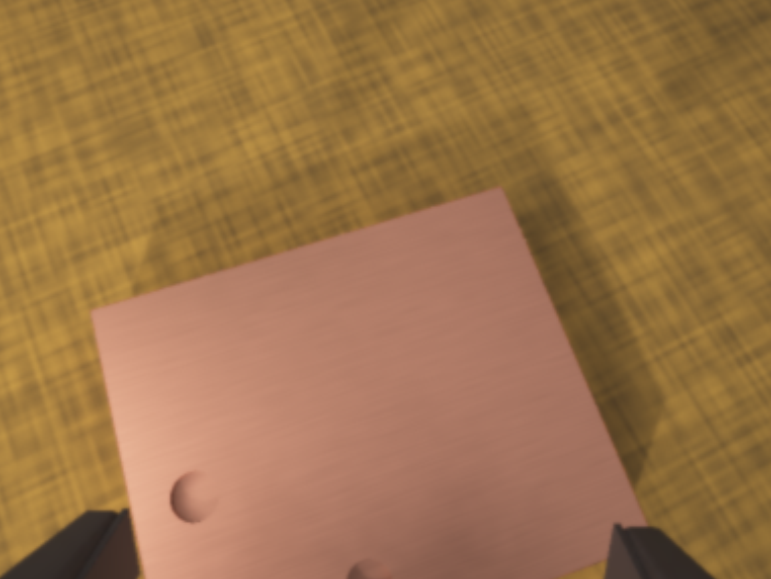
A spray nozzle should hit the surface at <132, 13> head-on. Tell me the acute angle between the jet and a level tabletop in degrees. 90
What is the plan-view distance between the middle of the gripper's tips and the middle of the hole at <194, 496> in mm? 49
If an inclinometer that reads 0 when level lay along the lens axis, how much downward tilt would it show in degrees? 73
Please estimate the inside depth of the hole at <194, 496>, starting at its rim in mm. 3
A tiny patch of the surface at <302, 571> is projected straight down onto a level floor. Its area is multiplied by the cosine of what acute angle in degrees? 0
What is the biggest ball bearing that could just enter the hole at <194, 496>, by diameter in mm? 14
